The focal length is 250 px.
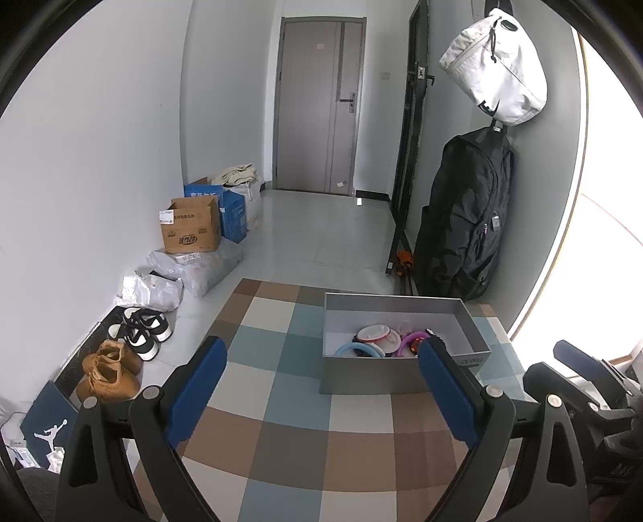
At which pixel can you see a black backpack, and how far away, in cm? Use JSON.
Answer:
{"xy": [466, 216], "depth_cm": 44.5}

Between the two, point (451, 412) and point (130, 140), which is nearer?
point (451, 412)

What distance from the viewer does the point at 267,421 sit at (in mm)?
202

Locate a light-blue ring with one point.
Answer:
(361, 347)

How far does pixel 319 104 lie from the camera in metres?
1.996

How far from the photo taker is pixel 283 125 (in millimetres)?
2152

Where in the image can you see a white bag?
(498, 64)

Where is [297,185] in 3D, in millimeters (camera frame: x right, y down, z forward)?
(-238, -930, 2475)

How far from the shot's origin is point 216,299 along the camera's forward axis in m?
0.981

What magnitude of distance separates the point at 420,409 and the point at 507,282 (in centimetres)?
40.6

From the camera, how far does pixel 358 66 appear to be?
1.727 meters

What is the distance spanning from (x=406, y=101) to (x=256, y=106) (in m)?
1.354

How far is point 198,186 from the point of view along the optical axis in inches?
44.90

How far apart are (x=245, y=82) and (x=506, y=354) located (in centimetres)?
221.1

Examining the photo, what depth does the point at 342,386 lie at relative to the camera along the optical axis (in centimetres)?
22.7

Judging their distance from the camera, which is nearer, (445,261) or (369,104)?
(445,261)

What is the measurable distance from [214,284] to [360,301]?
909 millimetres

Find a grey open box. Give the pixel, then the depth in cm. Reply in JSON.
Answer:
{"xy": [398, 371], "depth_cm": 21.3}

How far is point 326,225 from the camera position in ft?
5.676

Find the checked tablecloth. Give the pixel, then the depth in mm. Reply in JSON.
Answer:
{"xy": [282, 402], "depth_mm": 223}

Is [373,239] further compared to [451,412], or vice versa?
[373,239]

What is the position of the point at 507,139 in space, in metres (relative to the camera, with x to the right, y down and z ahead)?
(0.431, -0.309, 0.385)

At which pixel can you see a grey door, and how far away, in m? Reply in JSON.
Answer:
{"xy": [318, 104], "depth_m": 1.995}
